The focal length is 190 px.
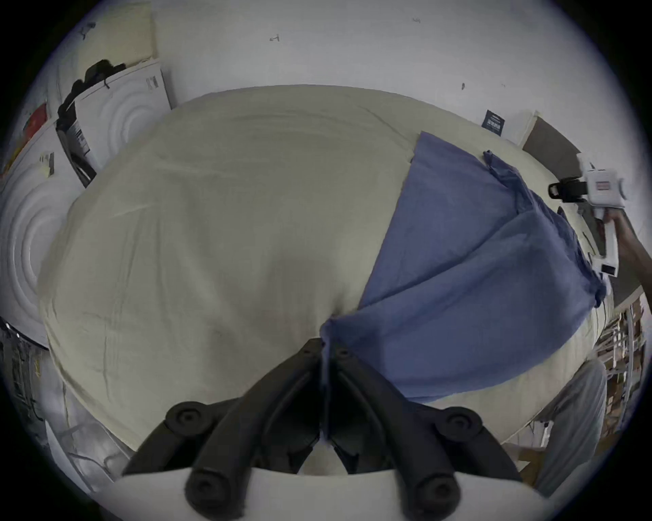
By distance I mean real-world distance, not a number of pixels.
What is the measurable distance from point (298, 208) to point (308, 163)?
7.5cm

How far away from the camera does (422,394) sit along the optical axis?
105mm

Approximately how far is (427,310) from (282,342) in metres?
0.106

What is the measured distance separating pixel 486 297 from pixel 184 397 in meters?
0.255

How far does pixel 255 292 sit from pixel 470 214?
242 mm

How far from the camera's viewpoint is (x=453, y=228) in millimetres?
170

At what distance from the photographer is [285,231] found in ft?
0.503

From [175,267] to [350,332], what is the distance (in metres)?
0.150

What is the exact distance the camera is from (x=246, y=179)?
186 mm

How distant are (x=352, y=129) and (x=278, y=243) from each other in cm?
25.1

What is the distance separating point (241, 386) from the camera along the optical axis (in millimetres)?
95

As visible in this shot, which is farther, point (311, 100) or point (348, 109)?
point (311, 100)

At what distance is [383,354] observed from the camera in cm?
11.8

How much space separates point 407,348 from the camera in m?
0.120

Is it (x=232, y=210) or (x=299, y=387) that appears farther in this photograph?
(x=232, y=210)

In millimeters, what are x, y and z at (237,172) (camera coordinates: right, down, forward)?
(-103, -103, 193)

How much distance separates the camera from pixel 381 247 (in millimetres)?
152

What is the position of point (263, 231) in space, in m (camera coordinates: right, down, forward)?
(-0.052, -0.025, 0.152)

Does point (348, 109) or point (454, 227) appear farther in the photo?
point (348, 109)

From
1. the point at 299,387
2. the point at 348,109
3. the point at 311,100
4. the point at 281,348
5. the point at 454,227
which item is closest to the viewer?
the point at 299,387

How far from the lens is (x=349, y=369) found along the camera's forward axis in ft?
0.254

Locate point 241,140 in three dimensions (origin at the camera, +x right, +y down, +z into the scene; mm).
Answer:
(-129, -184, 237)

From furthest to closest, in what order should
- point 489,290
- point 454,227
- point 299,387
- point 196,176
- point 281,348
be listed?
point 196,176 > point 454,227 > point 489,290 > point 281,348 > point 299,387
